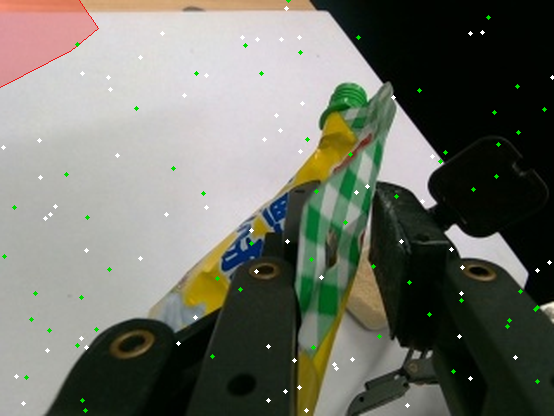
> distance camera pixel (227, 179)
~323 mm.
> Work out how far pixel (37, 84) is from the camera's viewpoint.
~277 mm.
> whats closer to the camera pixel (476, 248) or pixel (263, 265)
Pixel (263, 265).
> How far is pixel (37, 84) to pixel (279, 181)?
~198 mm.
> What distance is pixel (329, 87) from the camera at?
~474 mm.
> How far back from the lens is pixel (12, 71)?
~272 mm.
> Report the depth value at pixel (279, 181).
~353 mm.
